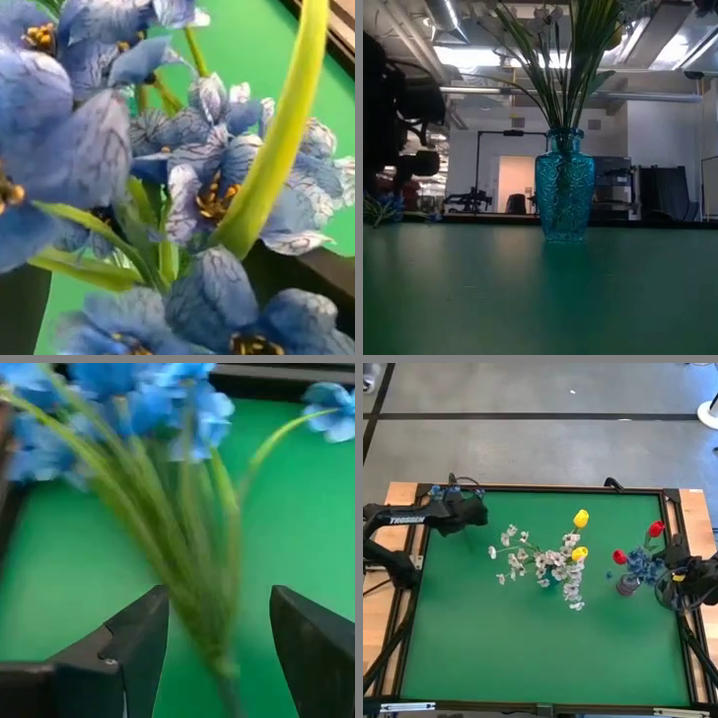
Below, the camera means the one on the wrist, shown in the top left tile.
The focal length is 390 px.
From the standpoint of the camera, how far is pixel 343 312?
7.3cm

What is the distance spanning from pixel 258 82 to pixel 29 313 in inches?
19.36

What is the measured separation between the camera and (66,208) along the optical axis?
7.0cm

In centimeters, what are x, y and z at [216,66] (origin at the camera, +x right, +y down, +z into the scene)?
(5.1, -14.8, 53.5)

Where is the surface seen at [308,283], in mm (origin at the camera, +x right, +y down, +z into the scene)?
(25, 21, 82)

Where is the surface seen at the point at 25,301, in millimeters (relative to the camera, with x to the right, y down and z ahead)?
(-30, 25, 74)

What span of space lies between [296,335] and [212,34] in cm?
55.4

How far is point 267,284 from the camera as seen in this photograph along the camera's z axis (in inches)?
3.82

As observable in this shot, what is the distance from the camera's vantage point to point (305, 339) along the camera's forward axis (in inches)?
2.83

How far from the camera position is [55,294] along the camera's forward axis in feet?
1.107

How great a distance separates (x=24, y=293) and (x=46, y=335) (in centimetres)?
28.7

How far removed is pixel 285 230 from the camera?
9.4 cm

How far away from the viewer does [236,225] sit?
0.286 ft

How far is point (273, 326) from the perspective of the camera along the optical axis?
0.075 m

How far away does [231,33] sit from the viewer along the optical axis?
57.9 centimetres
